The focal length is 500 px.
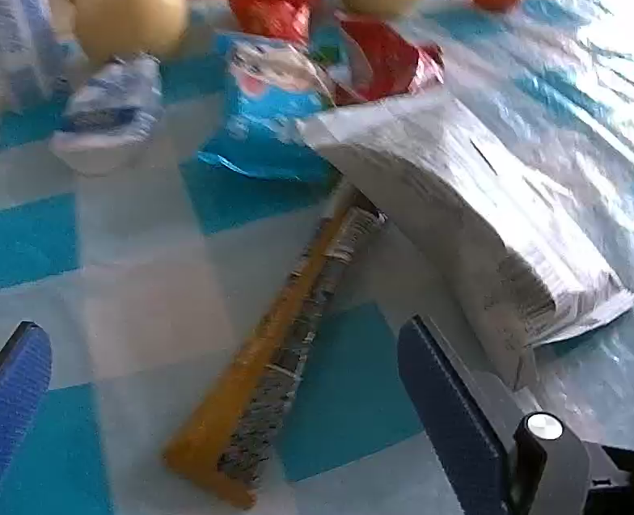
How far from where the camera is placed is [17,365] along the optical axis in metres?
0.09

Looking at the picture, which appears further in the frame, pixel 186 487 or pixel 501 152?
pixel 501 152

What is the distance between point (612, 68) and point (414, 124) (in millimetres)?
250

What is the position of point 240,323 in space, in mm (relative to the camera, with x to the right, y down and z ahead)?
(-29, 26, 188)

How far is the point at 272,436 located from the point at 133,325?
0.245 ft

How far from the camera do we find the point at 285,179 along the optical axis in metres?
0.24

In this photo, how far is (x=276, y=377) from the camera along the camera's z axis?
0.15 meters

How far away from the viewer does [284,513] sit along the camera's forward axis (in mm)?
143

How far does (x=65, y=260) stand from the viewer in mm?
204

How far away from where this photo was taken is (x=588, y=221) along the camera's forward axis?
8.80 inches

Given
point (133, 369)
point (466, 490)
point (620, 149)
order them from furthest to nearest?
point (620, 149) > point (133, 369) > point (466, 490)

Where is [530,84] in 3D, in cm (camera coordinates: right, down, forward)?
(15.1, -11.1, 30.3)

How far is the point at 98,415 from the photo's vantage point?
0.16m

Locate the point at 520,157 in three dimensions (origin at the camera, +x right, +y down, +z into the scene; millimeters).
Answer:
(114, -51, 253)

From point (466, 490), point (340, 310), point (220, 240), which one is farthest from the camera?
point (220, 240)

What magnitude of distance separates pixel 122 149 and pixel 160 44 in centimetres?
10.0

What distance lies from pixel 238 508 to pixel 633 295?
0.603ft

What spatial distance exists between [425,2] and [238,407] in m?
0.38

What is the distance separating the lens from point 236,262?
0.679 feet

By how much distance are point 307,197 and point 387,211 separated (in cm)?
5.2

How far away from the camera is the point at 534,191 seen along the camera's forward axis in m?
0.20

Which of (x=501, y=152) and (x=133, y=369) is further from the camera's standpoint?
(x=501, y=152)

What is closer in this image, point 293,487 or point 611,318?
point 293,487
